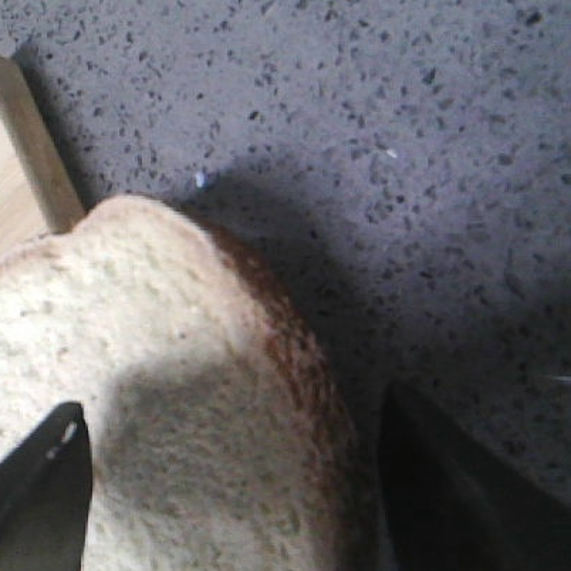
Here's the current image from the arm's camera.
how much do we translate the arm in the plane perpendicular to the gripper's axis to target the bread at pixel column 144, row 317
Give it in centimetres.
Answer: Left by 1.9 cm, up by 1.4 cm
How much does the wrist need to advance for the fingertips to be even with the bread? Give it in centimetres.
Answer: About 2.0 cm
